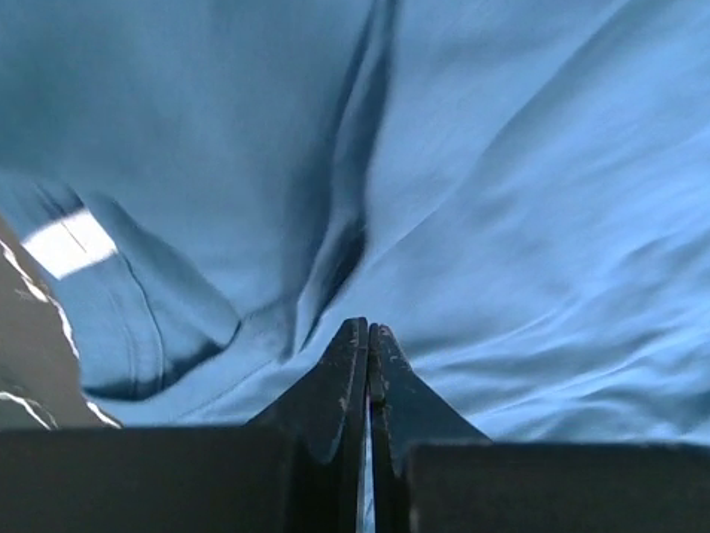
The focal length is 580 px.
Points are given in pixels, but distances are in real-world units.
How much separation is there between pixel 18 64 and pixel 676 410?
27.0cm

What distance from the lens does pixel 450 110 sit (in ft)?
0.467

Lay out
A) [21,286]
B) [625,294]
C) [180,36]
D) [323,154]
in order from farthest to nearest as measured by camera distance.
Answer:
[625,294] → [21,286] → [323,154] → [180,36]

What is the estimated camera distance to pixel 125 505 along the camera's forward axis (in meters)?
0.032

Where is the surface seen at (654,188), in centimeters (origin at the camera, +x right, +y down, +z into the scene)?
(9.0, -2.3, 16.9)

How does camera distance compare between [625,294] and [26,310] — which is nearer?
[26,310]

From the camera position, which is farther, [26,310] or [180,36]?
[26,310]

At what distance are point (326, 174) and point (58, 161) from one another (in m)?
0.066

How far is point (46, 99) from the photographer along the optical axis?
0.133 meters

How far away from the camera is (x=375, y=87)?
0.137 meters

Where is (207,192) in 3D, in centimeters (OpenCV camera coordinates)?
(-3.9, -2.0, 15.5)

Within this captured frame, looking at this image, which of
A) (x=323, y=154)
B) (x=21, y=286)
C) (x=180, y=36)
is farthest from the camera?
(x=21, y=286)

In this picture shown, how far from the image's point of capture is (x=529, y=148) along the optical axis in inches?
6.03

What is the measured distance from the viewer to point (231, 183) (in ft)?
0.505

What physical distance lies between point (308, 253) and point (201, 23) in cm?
7.1

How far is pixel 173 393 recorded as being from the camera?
210mm

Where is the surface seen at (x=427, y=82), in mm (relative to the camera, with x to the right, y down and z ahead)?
(17, -44, 136)

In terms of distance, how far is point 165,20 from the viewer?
0.404 ft

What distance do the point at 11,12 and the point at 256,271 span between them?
8.8 centimetres

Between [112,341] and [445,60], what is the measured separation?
136 millimetres

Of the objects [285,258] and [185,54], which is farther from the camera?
[285,258]

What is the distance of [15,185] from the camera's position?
14.7 cm
